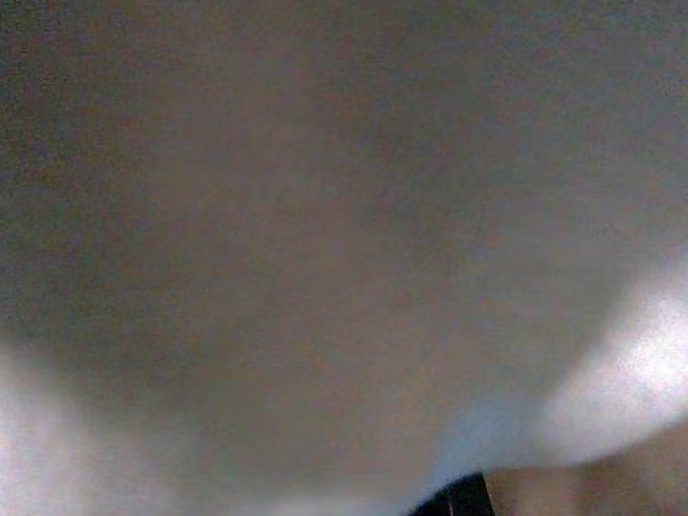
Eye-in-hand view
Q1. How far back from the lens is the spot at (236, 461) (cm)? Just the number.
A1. 10.4

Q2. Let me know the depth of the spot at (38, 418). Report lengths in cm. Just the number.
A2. 5.9

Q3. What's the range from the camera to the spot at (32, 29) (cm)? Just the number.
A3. 6.4

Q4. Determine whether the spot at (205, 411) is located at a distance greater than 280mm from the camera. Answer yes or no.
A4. no

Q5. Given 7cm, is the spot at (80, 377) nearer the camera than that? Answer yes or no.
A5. no

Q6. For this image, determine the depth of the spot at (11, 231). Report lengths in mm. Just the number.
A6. 82

